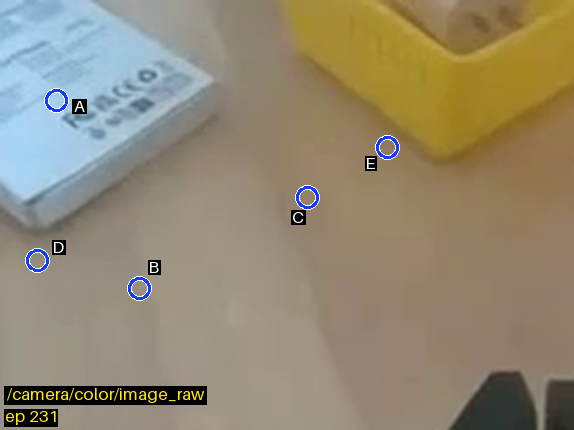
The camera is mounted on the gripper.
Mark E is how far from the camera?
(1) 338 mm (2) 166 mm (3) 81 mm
1
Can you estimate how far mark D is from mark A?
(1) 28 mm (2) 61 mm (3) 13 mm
2
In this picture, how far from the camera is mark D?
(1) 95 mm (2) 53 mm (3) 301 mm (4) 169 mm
3
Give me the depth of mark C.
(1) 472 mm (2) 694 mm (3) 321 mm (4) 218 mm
3
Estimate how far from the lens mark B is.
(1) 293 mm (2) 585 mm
1
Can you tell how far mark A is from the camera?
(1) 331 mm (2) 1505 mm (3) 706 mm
1
